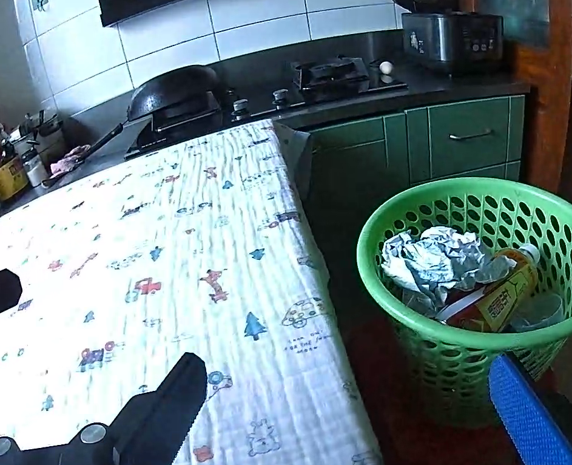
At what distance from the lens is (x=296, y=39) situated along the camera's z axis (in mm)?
1198

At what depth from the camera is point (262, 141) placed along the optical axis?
0.661 metres

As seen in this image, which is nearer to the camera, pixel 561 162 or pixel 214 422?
pixel 214 422

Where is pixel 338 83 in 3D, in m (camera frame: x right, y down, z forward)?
(0.139, -0.426, 1.002)

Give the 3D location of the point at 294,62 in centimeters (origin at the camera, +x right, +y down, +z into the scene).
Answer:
(1.2, -54.9, 112.2)

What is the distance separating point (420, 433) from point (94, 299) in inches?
16.84

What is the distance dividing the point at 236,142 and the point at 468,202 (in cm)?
43.1

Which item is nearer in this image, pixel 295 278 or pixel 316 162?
pixel 295 278

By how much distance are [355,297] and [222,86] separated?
30.03 inches

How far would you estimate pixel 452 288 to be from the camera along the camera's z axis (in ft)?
1.025

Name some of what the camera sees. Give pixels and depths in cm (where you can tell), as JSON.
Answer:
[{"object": "clear cup", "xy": [541, 312]}, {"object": "green perforated basket", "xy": [486, 206], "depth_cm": 43.2}, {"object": "red stool", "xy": [444, 454], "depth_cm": 38.3}, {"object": "orange bottle", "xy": [508, 294], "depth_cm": 32.2}, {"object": "cloth-covered table", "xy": [201, 266], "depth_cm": 37.7}, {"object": "wok", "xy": [177, 90], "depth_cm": 97.0}]

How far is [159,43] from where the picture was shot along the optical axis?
3.730 feet

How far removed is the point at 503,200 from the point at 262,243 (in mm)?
304

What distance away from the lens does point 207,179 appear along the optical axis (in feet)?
1.860

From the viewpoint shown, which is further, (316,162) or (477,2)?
(477,2)

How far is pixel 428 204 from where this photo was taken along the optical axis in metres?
0.440

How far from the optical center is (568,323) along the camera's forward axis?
0.739 ft

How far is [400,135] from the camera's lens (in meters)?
0.877
